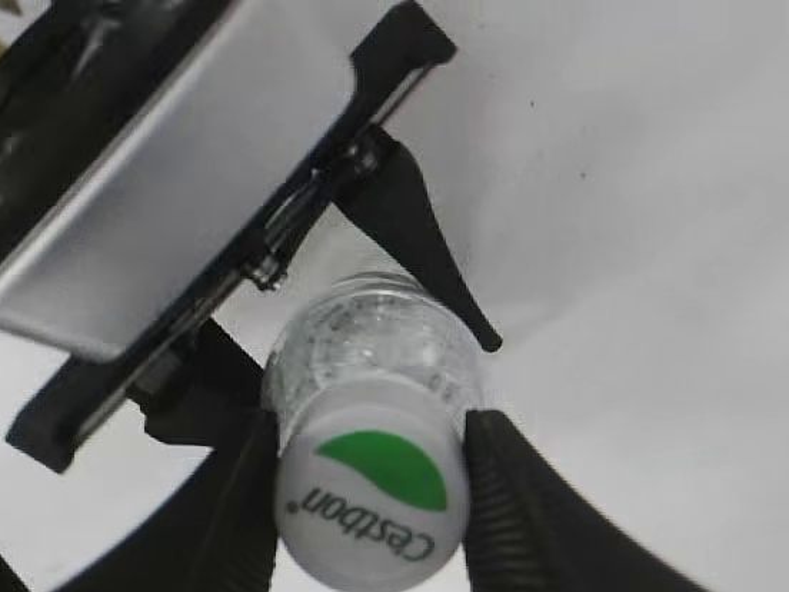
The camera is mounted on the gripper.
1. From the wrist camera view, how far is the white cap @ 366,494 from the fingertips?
Something like 1.1cm.
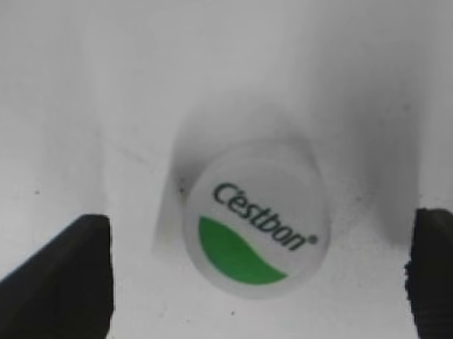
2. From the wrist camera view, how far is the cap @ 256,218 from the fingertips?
Something like 1.4cm.
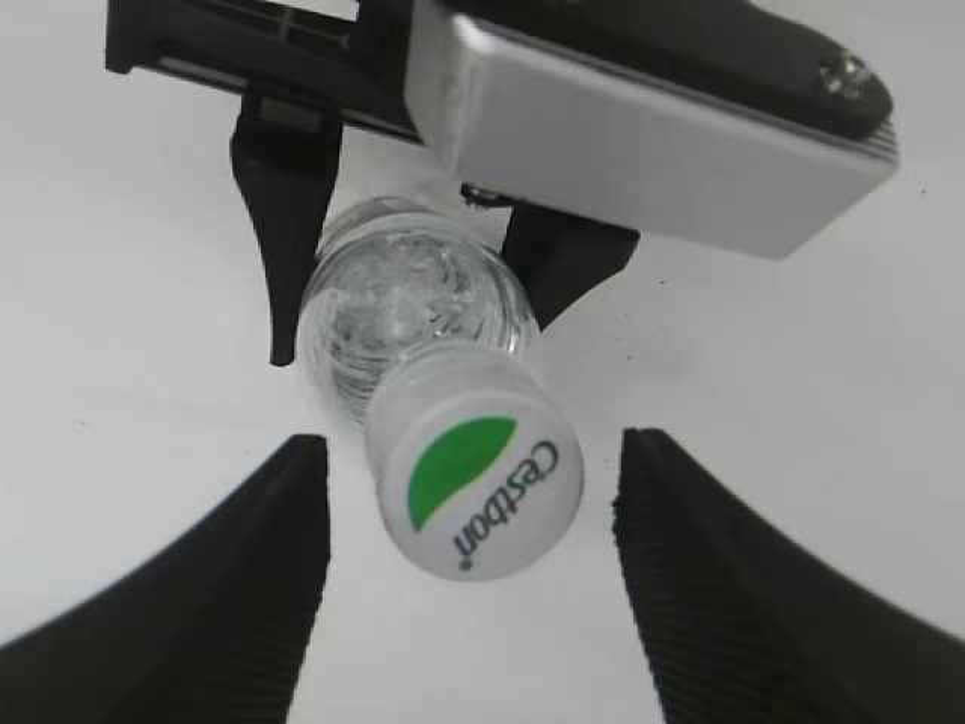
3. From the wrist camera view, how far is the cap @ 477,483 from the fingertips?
Something like 0.5cm.
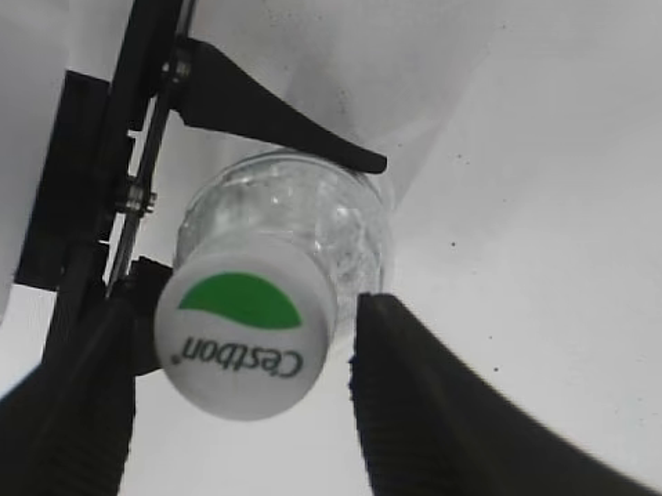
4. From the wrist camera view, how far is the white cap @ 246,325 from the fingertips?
Something like 0.6cm.
